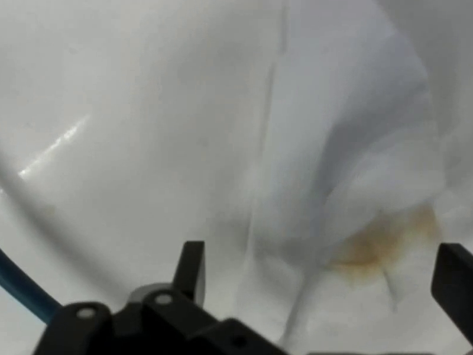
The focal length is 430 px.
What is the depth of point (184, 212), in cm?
17.5
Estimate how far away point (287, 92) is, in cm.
15.4
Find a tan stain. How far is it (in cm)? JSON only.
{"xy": [372, 250], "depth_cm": 19.6}
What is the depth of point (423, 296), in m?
0.218
